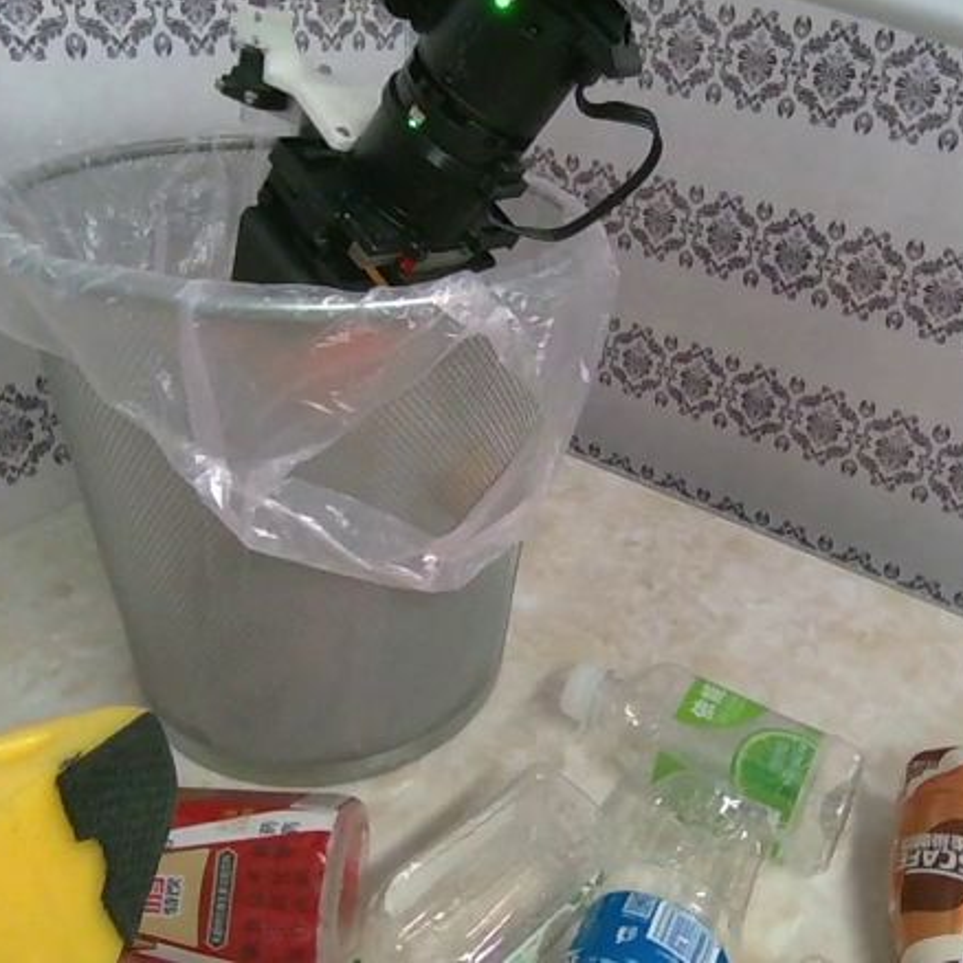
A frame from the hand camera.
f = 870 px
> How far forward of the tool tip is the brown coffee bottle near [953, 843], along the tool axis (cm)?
about 20.7 cm
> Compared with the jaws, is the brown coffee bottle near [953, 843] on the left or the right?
right
